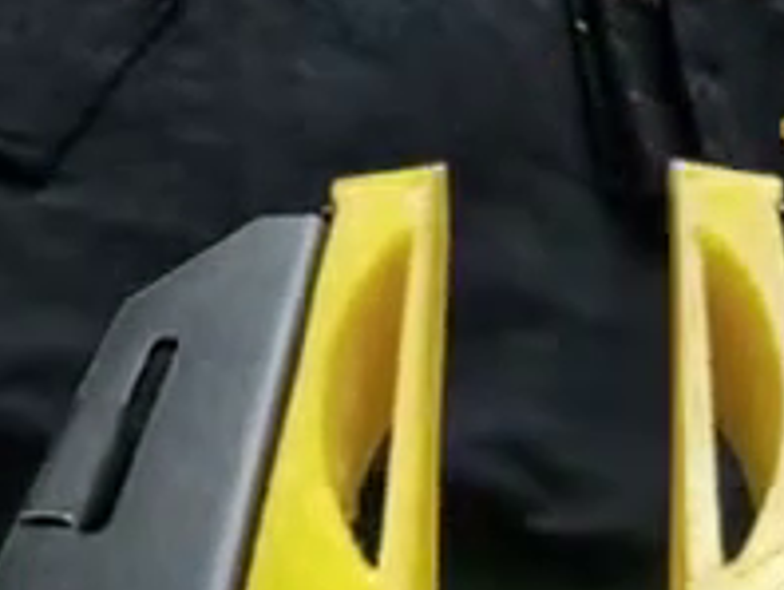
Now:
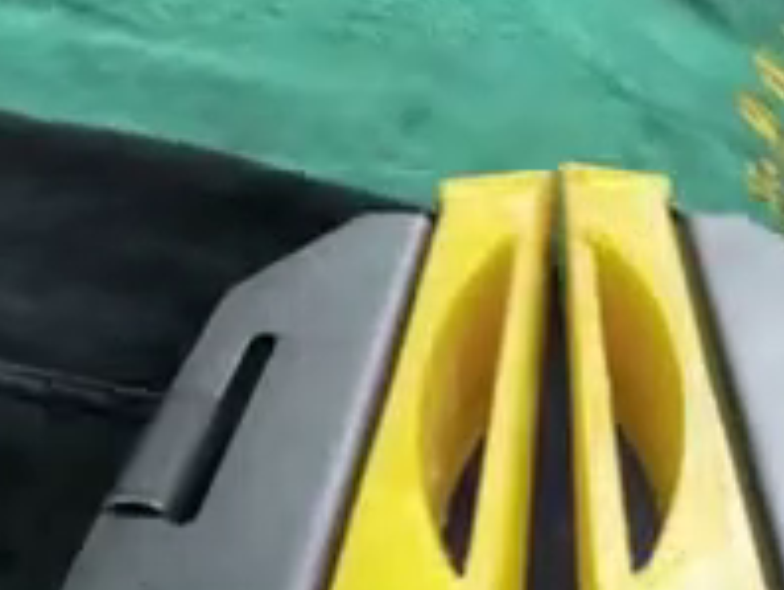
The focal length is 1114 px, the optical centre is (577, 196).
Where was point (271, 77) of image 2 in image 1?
out of view
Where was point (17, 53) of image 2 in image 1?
out of view
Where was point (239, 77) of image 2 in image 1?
out of view
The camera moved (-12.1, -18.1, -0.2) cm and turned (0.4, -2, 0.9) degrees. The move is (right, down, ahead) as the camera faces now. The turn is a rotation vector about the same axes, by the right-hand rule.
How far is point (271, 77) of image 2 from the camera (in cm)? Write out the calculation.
Same point in image 1: out of view, so can't triangulate
Depth ≈ 30.3 cm
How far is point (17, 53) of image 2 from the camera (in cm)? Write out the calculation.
Same point in image 1: out of view, so can't triangulate
Depth ≈ 25.6 cm
